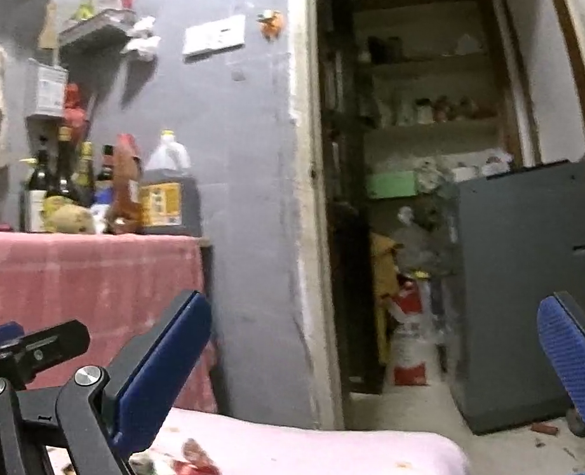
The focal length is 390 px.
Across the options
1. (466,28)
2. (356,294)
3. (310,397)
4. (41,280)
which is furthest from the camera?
(466,28)

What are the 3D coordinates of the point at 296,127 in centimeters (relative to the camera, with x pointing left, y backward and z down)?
(-0.7, -84.0, -24.0)

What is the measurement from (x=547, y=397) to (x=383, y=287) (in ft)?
2.846

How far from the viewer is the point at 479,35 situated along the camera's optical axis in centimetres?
183.7

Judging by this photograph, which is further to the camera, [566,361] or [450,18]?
[450,18]

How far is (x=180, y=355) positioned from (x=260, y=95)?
0.842m

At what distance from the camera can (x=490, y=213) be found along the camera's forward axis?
1.033 m

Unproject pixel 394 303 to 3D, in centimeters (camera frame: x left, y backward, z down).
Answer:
(-43.7, -166.8, 29.6)

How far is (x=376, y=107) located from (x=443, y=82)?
409mm

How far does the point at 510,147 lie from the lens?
174.2cm

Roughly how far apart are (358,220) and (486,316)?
732 mm

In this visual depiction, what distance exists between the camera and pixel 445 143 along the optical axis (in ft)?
6.350

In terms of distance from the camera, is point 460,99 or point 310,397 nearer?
point 310,397

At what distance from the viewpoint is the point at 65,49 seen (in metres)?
0.980

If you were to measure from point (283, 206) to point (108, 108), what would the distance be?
623 mm

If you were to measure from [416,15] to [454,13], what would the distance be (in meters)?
0.234

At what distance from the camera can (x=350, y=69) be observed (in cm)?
164.5

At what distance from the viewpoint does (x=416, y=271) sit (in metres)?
1.746

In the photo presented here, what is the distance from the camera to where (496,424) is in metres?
1.058

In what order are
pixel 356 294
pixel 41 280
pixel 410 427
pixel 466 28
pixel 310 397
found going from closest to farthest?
pixel 41 280, pixel 310 397, pixel 410 427, pixel 356 294, pixel 466 28

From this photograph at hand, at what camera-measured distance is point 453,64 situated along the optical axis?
6.122 feet

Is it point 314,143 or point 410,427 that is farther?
point 410,427

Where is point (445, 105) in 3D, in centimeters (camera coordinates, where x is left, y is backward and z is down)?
(-82.5, -192.4, -71.3)
